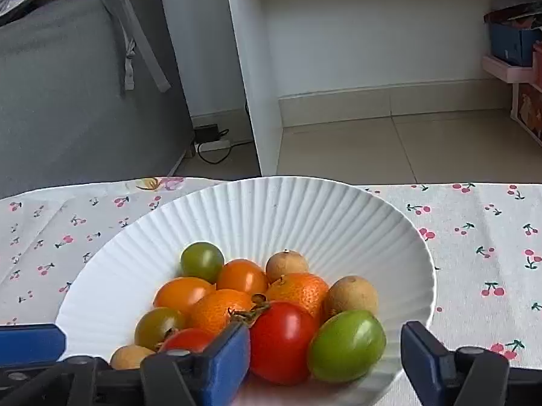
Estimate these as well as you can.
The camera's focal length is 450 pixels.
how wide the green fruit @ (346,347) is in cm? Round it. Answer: around 3 centimeters
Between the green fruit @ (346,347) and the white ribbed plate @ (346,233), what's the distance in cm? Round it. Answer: around 11 centimeters
